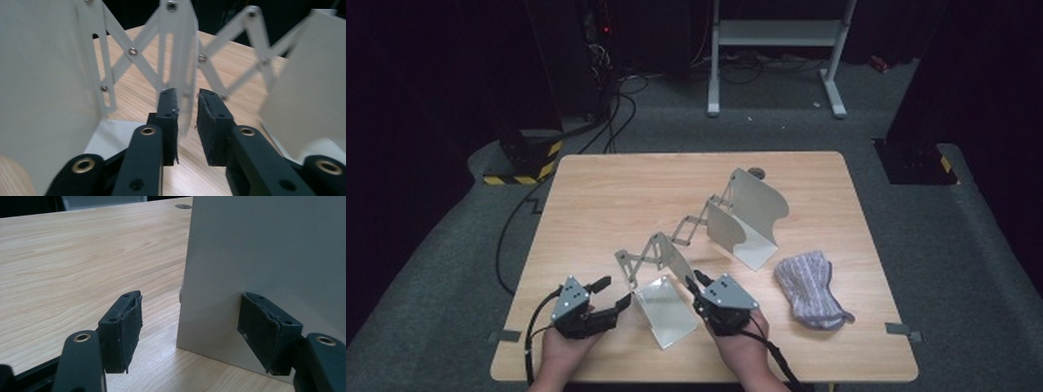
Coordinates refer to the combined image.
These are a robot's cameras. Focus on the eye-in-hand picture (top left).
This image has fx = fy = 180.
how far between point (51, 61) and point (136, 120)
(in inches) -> 5.1 inches.
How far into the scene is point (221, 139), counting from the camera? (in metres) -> 0.077 metres.
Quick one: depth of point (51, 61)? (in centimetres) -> 13.9 centimetres.
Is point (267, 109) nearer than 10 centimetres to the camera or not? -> No.
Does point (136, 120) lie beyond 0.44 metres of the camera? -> No.
